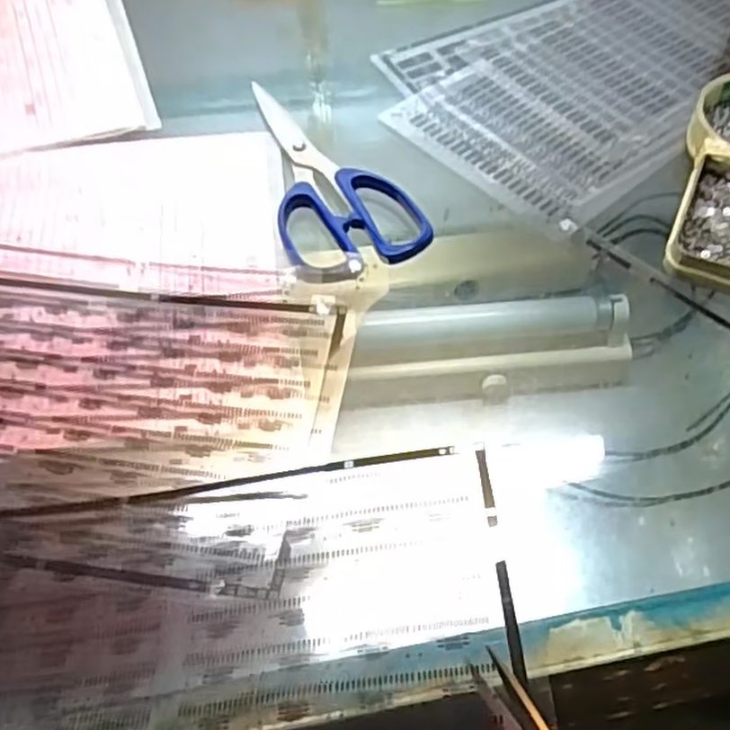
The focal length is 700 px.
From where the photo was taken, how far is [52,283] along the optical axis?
15.56 inches

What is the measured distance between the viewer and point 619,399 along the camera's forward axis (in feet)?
1.749

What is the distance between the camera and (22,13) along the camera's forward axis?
1.826 feet

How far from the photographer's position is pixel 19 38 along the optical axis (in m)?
0.541

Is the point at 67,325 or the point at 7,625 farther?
the point at 67,325

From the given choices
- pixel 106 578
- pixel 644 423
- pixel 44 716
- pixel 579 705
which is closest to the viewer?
pixel 44 716

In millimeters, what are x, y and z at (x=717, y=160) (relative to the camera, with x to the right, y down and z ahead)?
(206, -115, 404)

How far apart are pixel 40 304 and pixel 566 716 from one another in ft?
2.810

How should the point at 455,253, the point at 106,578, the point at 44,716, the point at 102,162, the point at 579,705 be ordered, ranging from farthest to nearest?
1. the point at 579,705
2. the point at 455,253
3. the point at 102,162
4. the point at 106,578
5. the point at 44,716

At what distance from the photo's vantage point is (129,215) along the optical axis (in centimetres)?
42.4

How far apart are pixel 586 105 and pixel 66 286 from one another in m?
0.336

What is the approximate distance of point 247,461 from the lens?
0.319m

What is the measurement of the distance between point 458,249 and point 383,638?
41.0 centimetres

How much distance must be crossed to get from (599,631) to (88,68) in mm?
471

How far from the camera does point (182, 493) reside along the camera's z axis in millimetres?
312

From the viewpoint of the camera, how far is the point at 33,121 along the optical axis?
0.480m

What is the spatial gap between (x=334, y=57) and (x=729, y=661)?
3.137 ft

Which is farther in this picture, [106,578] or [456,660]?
[106,578]

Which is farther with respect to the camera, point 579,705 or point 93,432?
point 579,705

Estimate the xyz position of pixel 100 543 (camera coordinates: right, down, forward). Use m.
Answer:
(-0.110, 0.078, 0.301)

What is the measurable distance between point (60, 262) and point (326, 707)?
283 mm

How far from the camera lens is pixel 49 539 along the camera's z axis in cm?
30.4

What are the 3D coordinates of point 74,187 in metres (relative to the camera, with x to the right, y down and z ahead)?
(-0.163, -0.096, 0.441)
